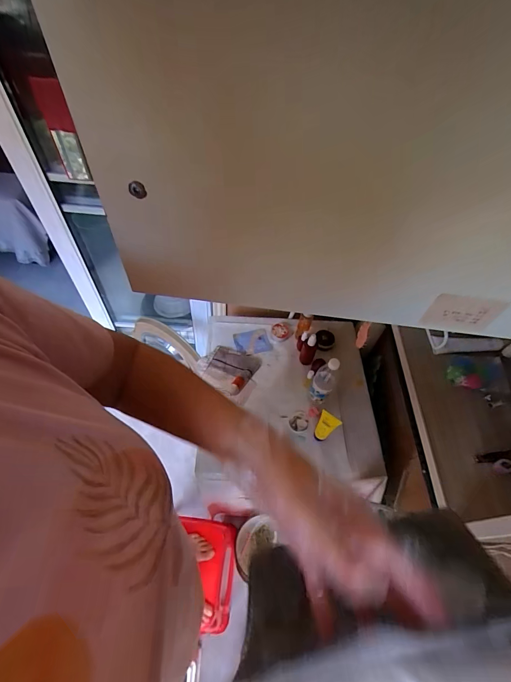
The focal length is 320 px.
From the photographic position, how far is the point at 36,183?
1.024 meters

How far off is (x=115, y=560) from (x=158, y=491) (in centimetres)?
4.7

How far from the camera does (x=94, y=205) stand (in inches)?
45.37

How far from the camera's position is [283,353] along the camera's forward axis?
1.240 meters

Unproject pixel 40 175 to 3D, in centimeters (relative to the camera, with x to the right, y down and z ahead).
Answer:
(-66.7, -51.3, 100.7)

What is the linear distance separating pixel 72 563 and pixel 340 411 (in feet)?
3.546

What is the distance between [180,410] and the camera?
0.326 metres

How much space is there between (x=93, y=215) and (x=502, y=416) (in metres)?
1.340

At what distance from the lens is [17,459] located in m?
0.169

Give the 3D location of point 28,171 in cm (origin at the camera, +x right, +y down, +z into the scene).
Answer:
(-69.1, -51.5, 98.5)

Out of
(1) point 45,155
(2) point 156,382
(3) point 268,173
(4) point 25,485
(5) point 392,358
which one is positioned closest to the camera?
(4) point 25,485

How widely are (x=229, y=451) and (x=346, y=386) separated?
0.948 meters

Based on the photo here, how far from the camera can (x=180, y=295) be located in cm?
29.9

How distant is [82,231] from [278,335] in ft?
2.803

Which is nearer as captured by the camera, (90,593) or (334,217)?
(90,593)

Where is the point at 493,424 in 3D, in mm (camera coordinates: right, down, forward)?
(450, 158, 617)

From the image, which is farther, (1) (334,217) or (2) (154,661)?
(1) (334,217)

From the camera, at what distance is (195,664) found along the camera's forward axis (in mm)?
1164

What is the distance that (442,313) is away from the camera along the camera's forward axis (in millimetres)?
285

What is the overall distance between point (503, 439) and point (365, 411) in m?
0.546

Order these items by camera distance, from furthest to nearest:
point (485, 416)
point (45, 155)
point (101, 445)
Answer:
point (45, 155) → point (485, 416) → point (101, 445)

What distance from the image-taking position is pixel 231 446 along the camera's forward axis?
265 millimetres

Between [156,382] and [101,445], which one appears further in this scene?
[156,382]
